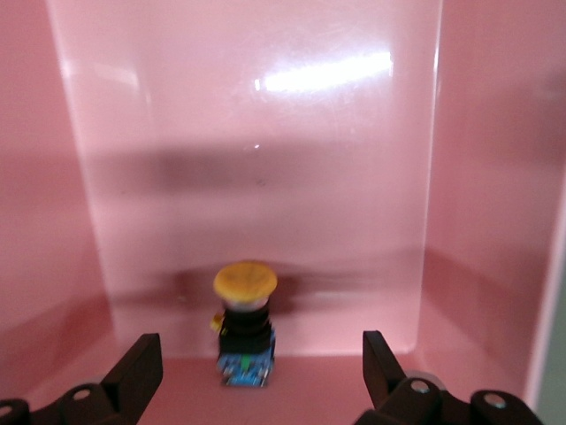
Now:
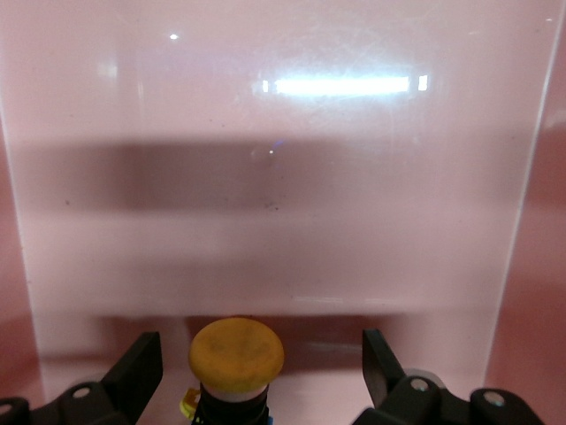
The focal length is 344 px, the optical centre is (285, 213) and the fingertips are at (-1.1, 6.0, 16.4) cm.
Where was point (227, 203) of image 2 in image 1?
[231, 183]
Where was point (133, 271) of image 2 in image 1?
[171, 237]
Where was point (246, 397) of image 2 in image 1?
[253, 308]
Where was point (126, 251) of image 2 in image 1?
[165, 224]
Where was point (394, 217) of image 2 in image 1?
[345, 185]
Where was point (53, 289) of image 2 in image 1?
[117, 254]
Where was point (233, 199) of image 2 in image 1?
[235, 180]
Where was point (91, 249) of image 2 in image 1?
[141, 224]
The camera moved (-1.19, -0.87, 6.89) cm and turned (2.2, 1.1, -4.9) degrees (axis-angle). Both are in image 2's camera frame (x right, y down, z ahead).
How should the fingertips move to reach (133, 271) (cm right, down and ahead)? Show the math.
Match in image 1: (171, 237)
Lens distortion: small
With the camera's turn undone = (171, 237) rotated by (-2.2, -1.1, 4.9) degrees = (161, 240)
Parallax in y = 240 - 271 = -31 px
Pixels from centre = 240 - 213 = 27 px
Depth = (focal length * move down - pixels from centre * move ahead) / parallax = (344 * (-0.87) - 27 * 6.89) / (-31) = (-299.28 - 186.03) / (-31) = -485.31 / (-31) = 15.7 cm
Right of the camera = (x - centre x) * depth / focal length = (133 - 285) * 15.7 / 344 = -6.9 cm
Down from the camera = (y - centre y) * depth / focal length = (271 - 213) * 15.7 / 344 = 2.6 cm
From the fingertips = (right, down, depth) - fingertips = (-6.9, 2.6, 15.7) - (-1.1, 6.0, 16.4) = (-5.8, -3.4, -0.7) cm
Would the fingertips close on that exact spot? no
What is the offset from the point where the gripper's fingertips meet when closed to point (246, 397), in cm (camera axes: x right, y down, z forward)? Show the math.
Match in image 1: (253, 308)
Lens distortion: small
With the camera's turn undone = (253, 308) rotated by (-2.2, -1.1, 4.9) degrees = (237, 319)
Parallax in y = 319 - 397 = -78 px
Pixels from centre = 319 - 213 = 106 px
Depth = (focal length * move down - pixels from centre * move ahead) / parallax = (344 * (-0.87) - 106 * 6.89) / (-78) = (-299.28 - 730.34) / (-78) = -1029.62 / (-78) = 13.2 cm
Right of the camera = (x - centre x) * depth / focal length = (246 - 285) * 13.2 / 344 = -1.5 cm
Down from the camera = (y - centre y) * depth / focal length = (397 - 213) * 13.2 / 344 = 7.1 cm
From the fingertips = (right, down, depth) - fingertips = (-1.5, 7.1, 13.2) - (-1.1, 6.0, 16.4) = (-0.4, 1.1, -3.2) cm
Would the fingertips close on that exact spot? maybe
